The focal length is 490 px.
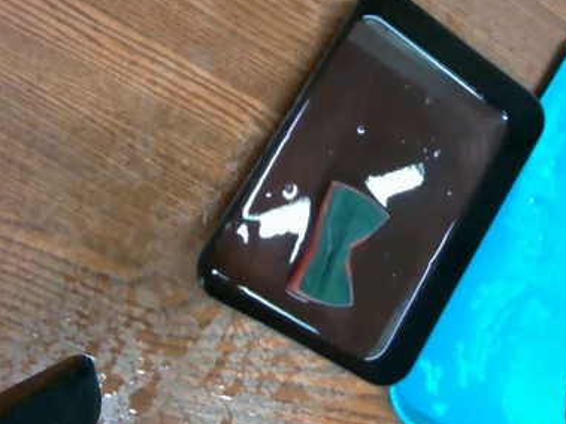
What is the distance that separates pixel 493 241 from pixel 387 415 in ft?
0.59

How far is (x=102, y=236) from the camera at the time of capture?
1.237 ft

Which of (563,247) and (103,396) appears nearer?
(103,396)

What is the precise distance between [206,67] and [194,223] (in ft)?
0.40

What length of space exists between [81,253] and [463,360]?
329mm

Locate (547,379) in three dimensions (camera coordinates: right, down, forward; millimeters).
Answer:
(249, 159, 431)

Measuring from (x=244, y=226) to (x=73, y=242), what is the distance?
12.5cm

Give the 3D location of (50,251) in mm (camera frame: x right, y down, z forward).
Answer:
(-169, 29, 373)

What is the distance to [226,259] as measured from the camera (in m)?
0.39

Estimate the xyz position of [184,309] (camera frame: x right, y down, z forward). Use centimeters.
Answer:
(-7.5, 7.6, 38.7)

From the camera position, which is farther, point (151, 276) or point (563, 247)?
point (563, 247)

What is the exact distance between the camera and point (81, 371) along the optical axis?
94 mm

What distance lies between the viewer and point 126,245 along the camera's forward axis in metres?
0.38

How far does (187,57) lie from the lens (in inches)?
15.06

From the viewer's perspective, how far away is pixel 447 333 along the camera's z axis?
416 millimetres

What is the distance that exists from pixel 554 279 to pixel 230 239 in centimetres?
30.0

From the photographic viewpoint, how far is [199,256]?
38.7cm

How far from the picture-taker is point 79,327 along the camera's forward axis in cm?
37.7

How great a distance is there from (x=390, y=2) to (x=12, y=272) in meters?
0.35

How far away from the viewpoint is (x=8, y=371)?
1.217 feet

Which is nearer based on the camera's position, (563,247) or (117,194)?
(117,194)
